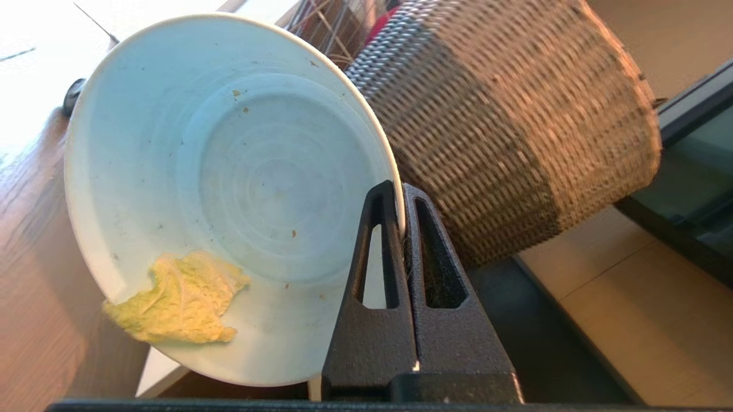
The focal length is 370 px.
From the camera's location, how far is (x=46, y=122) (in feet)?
2.95

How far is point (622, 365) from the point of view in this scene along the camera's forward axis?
547 millimetres

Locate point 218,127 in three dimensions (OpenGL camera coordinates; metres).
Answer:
(-0.066, 0.036, -0.163)

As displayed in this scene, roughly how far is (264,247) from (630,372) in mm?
608

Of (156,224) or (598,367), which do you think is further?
(598,367)

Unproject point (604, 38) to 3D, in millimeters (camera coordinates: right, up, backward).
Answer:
(248, 176, -377)

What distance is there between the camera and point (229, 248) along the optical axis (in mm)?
188

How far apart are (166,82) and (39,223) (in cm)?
80.0

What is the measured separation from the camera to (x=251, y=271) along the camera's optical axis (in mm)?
189

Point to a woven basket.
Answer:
(515,114)

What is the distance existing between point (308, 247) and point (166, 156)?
7.6 cm

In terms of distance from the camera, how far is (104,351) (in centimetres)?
65.1

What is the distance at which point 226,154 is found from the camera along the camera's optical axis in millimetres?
171

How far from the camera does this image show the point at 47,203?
2.480 ft

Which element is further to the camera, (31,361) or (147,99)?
(31,361)

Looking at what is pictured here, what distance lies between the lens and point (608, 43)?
1.232 feet

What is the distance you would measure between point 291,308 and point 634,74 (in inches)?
16.81

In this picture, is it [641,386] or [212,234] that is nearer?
[212,234]
